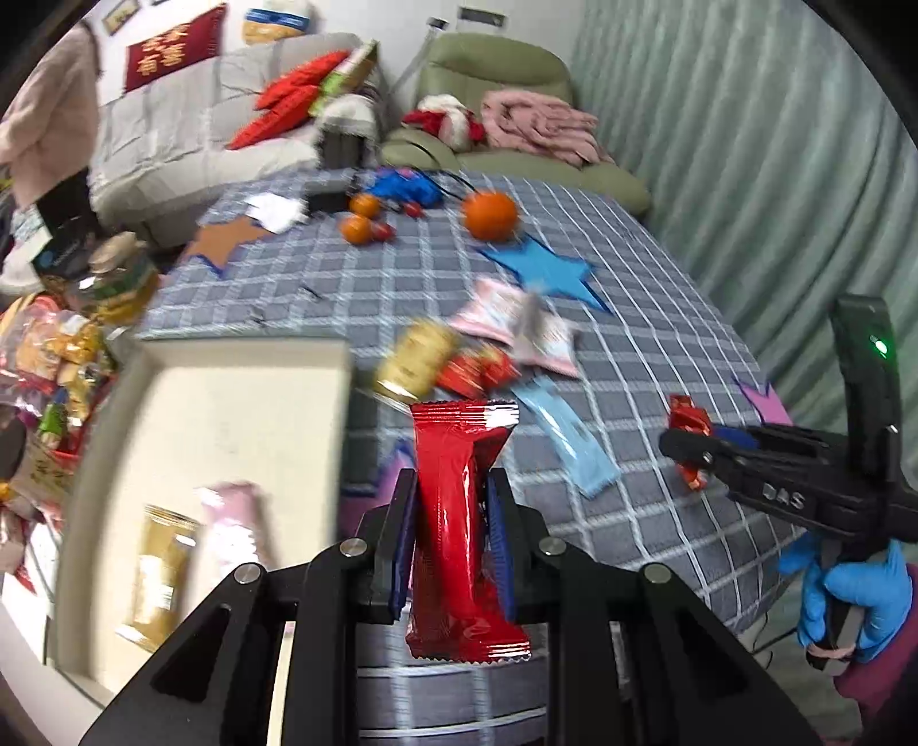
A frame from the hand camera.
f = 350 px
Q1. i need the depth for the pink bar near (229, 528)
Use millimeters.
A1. Somewhere near 166 millimeters.

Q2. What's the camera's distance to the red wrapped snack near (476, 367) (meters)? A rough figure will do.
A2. 0.25 meters from the camera.

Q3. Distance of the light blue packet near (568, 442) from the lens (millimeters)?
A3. Roughly 240 millimeters.

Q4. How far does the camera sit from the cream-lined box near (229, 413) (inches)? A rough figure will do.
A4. Approximately 9 inches.

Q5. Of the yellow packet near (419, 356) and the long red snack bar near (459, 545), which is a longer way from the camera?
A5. The yellow packet, I'd say.

